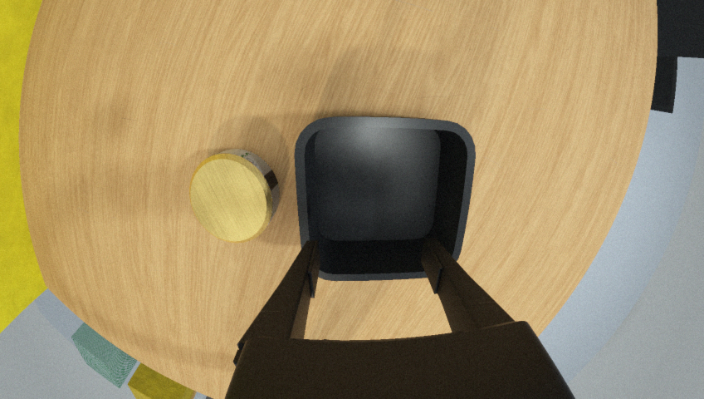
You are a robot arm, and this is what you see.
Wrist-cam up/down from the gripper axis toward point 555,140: Up
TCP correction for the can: 11.1 centimeters to the left; 0.6 centimeters up
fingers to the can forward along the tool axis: 7.6 centimeters
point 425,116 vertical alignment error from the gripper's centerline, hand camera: 6.8 centimeters up
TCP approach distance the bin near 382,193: 11.1 centimeters
